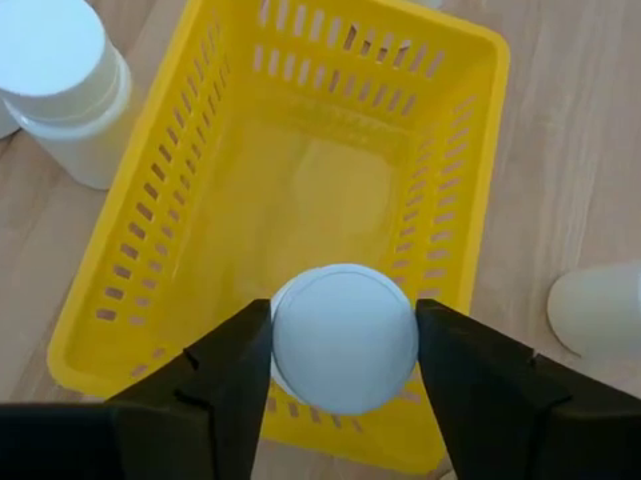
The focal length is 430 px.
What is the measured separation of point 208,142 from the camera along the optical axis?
0.599 feet

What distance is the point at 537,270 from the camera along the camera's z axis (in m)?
0.209

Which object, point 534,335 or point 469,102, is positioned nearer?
point 469,102

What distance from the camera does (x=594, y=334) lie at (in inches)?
7.06

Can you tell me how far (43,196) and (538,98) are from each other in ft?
0.799

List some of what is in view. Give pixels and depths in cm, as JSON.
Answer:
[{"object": "pill bottle", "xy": [343, 336], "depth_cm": 10.4}, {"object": "yellow basket", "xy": [178, 227], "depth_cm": 17.2}]

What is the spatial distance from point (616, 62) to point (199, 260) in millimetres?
247

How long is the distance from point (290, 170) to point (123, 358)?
0.105 metres

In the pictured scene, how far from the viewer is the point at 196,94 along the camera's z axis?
0.156m

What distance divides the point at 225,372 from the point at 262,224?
0.126 metres

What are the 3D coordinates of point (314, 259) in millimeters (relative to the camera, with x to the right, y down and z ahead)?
(-3, 8, 188)

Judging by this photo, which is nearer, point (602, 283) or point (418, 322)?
point (418, 322)

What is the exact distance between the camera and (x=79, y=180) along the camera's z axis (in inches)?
6.85

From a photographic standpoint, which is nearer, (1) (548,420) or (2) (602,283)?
(1) (548,420)

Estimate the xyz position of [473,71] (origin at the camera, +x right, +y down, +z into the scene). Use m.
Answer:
(0.058, -0.064, 0.167)

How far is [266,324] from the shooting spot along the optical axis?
92 millimetres

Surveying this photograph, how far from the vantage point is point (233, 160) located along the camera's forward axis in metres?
0.192

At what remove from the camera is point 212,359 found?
71 millimetres
